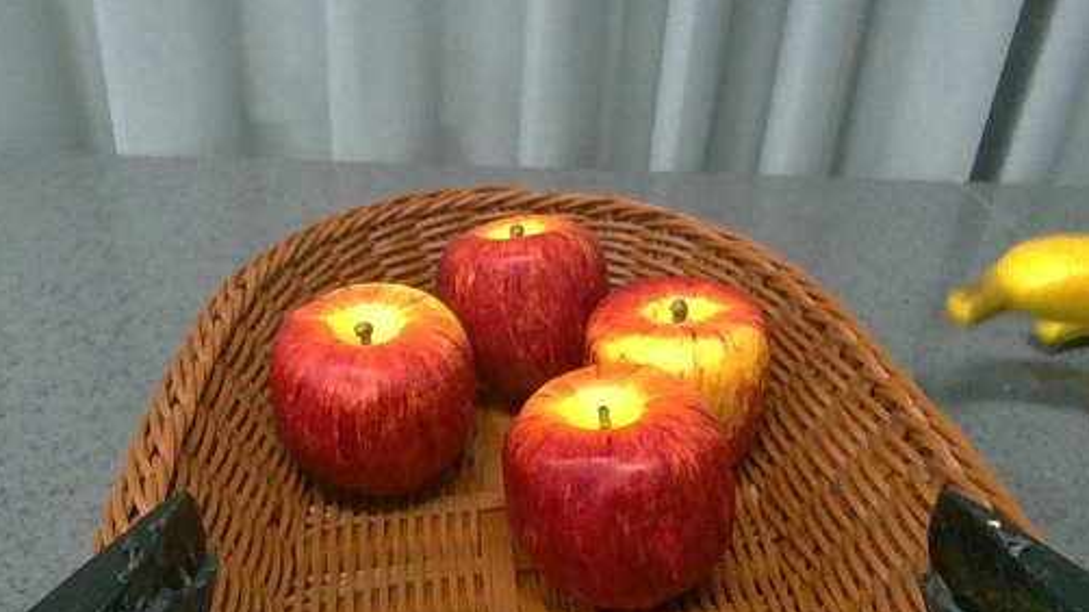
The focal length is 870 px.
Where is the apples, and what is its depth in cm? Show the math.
Pixel: (617, 485)
Endpoints: (619, 365), (619, 610)
Size in pixels = 610 − 365 = 245 px
True size ≈ 7.3 cm
Distance from the camera = focal length × true size ÷ size in pixels = 870 × 7.3 ÷ 245 = 25.9 cm
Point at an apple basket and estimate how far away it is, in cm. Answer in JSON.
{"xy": [218, 354], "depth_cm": 29.6}
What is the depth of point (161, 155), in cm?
65.5
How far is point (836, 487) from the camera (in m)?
0.283
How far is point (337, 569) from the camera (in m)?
0.280
